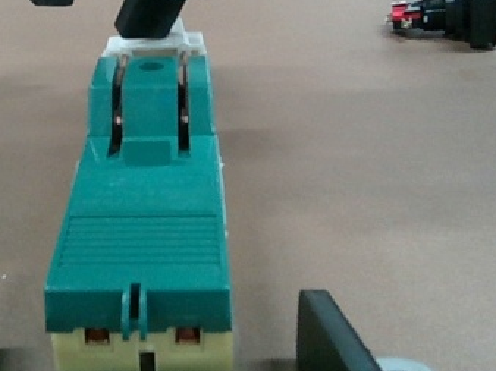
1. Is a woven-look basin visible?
No
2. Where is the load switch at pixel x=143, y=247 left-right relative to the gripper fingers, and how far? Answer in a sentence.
The side offset from the fingertips to the load switch at pixel x=143, y=247 works out to 0.4 centimetres to the right.
